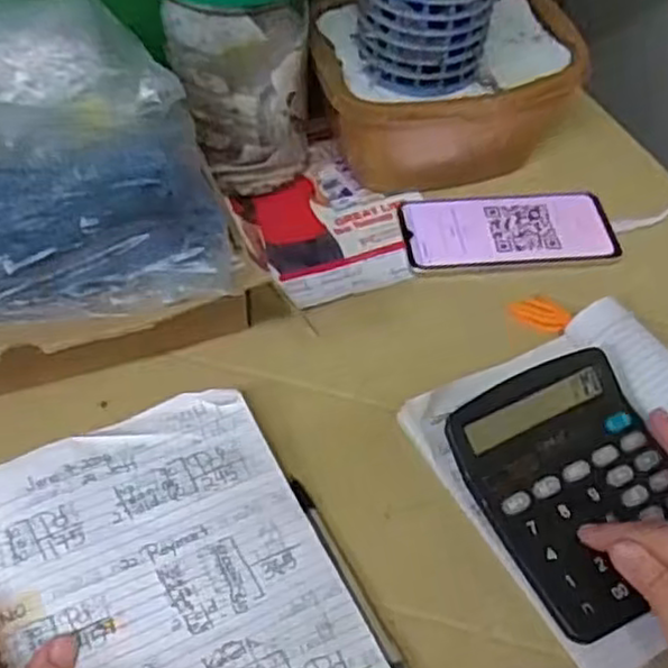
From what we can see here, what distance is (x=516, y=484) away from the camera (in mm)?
423

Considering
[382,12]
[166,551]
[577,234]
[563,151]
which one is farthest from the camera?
[563,151]

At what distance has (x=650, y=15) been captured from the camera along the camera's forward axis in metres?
1.18

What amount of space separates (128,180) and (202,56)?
0.508 feet

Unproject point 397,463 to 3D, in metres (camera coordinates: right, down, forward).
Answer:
(0.039, 0.080, 0.470)

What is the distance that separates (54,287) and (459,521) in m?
0.26

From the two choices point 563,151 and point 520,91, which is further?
point 563,151

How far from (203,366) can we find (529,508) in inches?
8.84

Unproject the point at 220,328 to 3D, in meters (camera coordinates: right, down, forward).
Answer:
(-0.075, -0.002, 0.523)

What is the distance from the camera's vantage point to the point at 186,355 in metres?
0.51

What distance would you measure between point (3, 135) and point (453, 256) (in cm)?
30.1

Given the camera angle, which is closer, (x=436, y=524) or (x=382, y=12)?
(x=436, y=524)

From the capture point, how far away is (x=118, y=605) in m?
0.39

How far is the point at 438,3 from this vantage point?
0.50 m

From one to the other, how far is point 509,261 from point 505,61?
156 millimetres

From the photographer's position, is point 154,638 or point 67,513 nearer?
point 154,638

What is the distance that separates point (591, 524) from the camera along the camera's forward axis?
15.86 inches

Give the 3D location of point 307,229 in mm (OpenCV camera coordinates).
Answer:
(-19, -76, 595)

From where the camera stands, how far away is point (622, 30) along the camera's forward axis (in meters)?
1.23

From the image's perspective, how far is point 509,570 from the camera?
16.41 inches

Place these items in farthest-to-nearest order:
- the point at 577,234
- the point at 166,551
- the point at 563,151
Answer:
1. the point at 563,151
2. the point at 577,234
3. the point at 166,551

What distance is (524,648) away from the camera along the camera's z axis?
0.39m

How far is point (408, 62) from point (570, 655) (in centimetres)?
38.4
